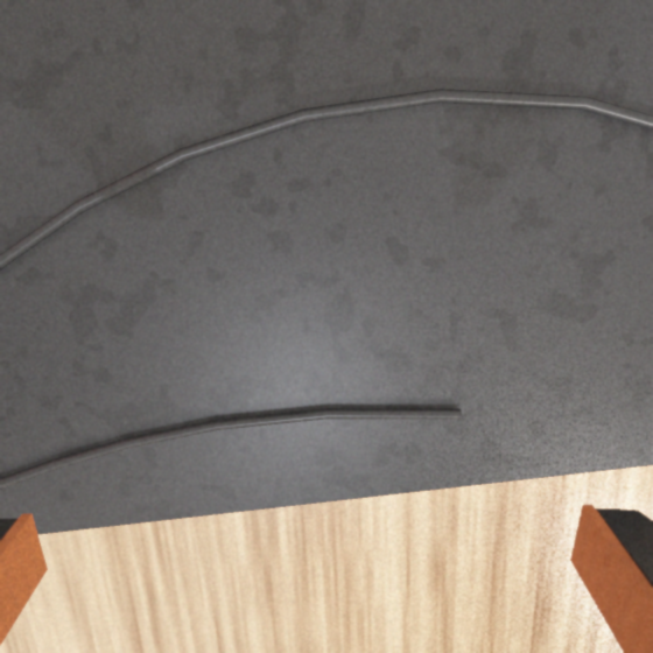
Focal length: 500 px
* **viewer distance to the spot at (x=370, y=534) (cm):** 19.9
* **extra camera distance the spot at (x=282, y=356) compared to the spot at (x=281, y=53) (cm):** 2.8
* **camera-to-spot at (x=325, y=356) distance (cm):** 17.6
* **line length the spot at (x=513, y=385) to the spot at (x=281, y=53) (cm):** 13.4
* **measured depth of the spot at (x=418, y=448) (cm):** 18.8
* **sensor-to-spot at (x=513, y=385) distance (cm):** 18.2
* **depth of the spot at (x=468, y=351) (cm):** 17.7
